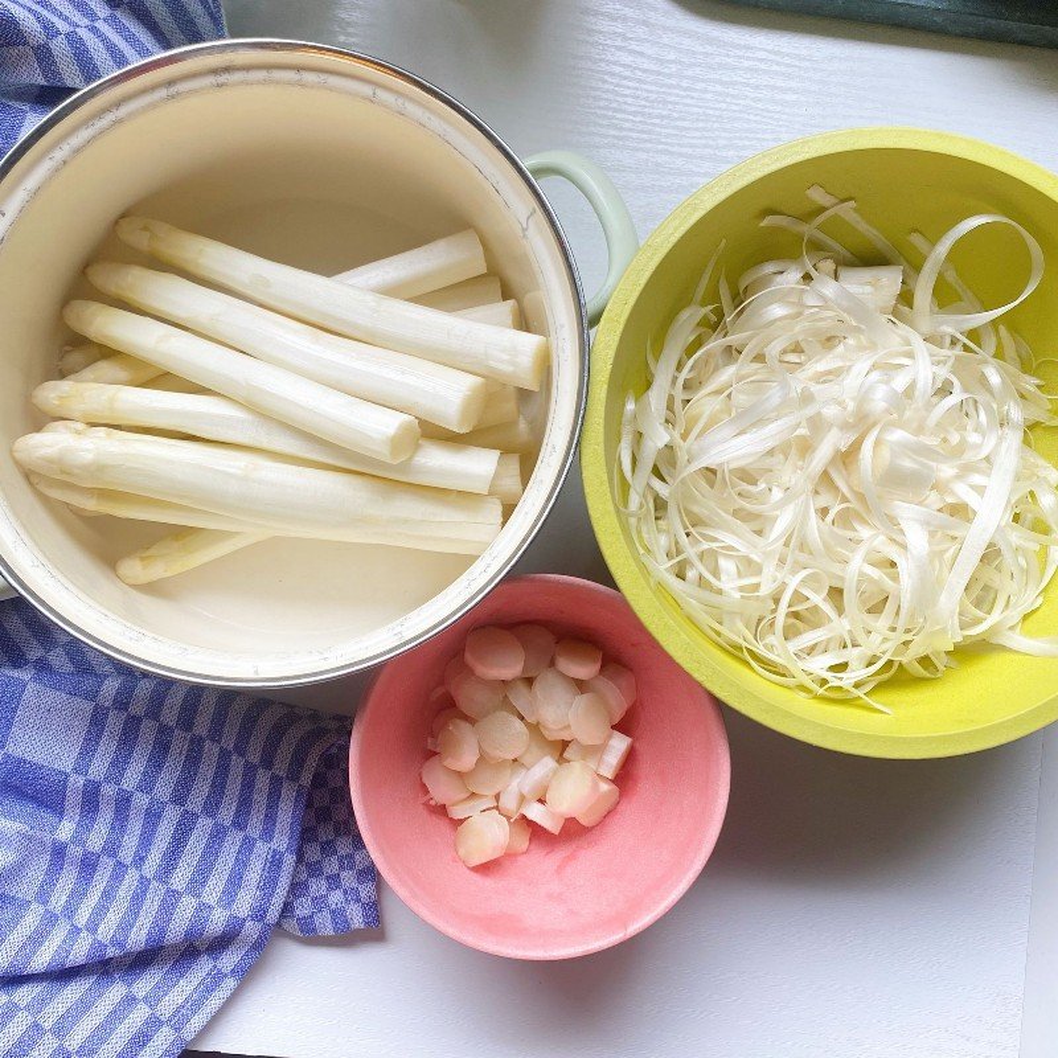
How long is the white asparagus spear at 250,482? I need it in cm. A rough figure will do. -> Roughly 19 centimetres at its longest.
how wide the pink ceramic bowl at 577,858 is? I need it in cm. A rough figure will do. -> 16 centimetres or so.
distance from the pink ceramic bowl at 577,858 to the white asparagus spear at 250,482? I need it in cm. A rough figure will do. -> Best guess: 22 centimetres.
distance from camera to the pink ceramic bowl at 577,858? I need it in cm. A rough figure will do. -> Estimated at 66 centimetres.
